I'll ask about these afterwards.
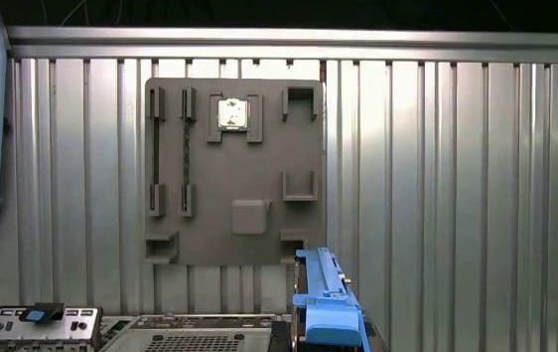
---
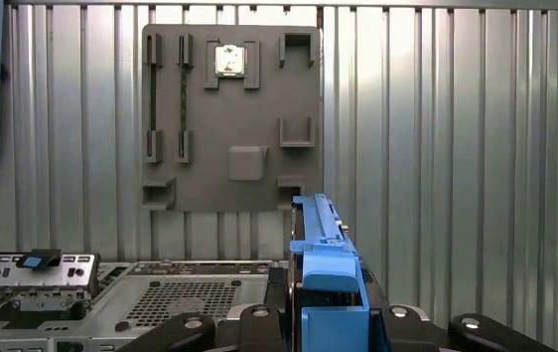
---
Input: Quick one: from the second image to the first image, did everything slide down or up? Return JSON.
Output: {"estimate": "down"}
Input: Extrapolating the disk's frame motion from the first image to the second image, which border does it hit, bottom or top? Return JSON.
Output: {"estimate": "top"}
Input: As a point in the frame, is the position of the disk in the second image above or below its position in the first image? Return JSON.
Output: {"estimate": "above"}
